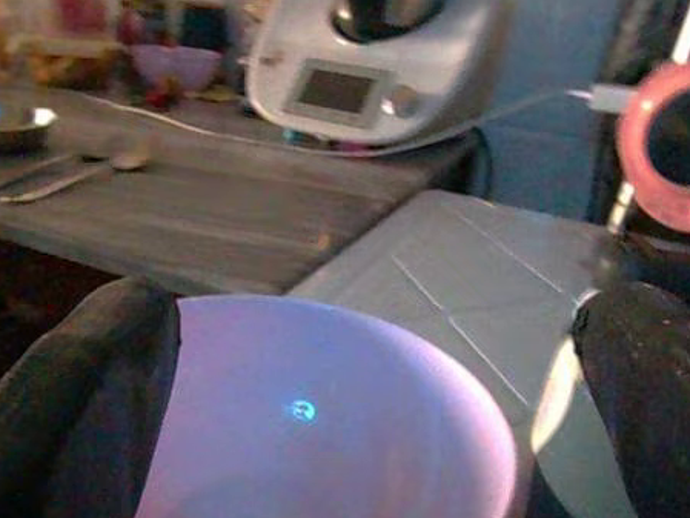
What's the range from the camera to the white appliance at (372, 26) (centimeters)?
=> About 71.5 cm
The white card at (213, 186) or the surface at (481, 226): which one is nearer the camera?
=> No white card visible
